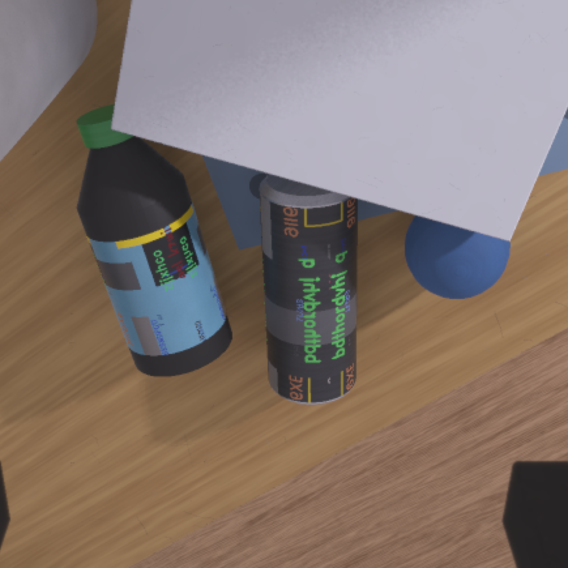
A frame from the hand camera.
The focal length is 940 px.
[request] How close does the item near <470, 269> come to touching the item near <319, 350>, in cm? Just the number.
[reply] 2.6
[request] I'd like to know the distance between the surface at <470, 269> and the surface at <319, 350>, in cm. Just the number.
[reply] 9.8
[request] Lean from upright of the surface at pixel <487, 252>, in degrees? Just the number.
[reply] 53
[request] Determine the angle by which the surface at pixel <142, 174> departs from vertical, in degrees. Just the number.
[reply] 36
